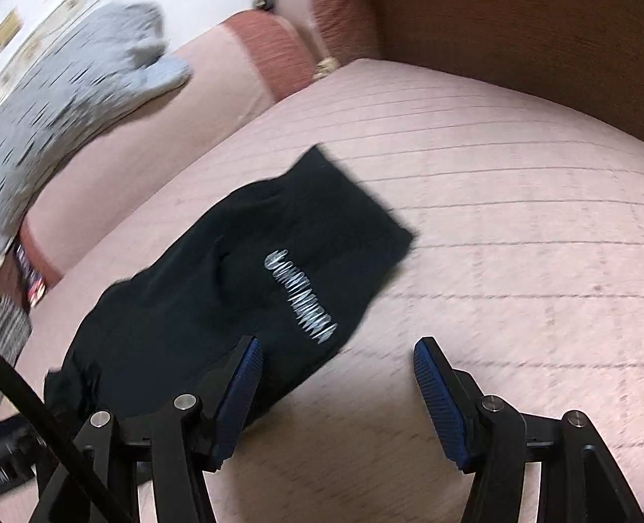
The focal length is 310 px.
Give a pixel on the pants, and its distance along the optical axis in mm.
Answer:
(241, 286), 178 mm

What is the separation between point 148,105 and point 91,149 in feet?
0.508

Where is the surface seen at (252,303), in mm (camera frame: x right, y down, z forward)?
(-40, 24, 173)

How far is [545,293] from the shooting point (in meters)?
0.120

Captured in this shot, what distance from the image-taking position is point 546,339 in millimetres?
106

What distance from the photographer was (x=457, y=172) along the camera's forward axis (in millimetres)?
207

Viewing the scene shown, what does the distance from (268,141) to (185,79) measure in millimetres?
250

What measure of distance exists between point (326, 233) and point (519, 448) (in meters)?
0.137

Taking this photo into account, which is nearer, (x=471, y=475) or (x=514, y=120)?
(x=471, y=475)

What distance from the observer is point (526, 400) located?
95 millimetres

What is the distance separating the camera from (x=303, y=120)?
0.387m

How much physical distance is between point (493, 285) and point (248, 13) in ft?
2.301

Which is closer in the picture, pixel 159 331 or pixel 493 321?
pixel 493 321

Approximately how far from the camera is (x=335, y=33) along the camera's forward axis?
480 millimetres

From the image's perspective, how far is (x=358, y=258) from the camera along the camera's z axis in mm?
162

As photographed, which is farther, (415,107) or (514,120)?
(415,107)

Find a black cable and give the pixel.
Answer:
(41, 416)

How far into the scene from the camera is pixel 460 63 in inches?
13.81

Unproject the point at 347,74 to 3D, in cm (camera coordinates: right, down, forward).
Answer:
(4.0, -32.8, 47.0)
